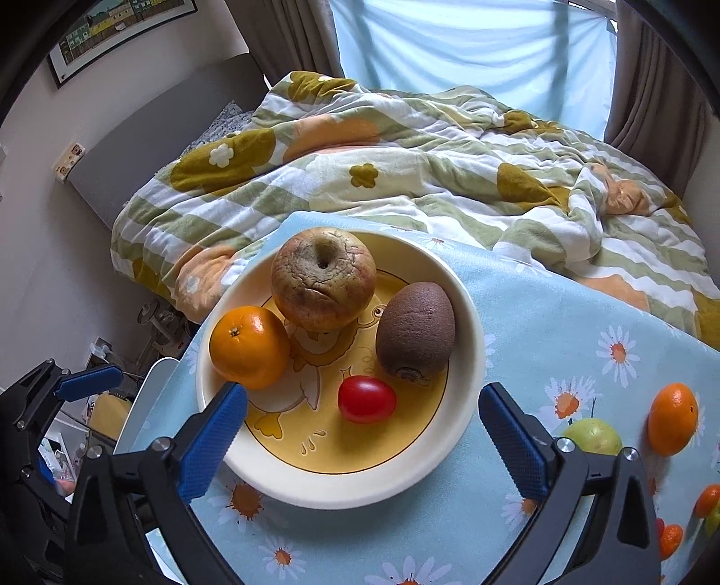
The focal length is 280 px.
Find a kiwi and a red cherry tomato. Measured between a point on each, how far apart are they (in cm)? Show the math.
Kiwi: pixel (416, 335), depth ≈ 15.4 cm
Red cherry tomato: pixel (367, 399), depth ≈ 15.2 cm
Offset across the image ≈ 4.6 cm
Depth offset = 15.4 − 15.2 = 0.2 cm
Straight-line distance = √(offset across the image² + depth offset²) = √(4.6² + 0.2²) = 4.6 cm
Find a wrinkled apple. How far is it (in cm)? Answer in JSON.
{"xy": [323, 284], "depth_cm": 15.9}
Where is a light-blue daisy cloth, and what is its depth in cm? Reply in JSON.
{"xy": [563, 324], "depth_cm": 17.8}
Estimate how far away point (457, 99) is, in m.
0.750
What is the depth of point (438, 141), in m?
0.614
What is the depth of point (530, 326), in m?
0.184
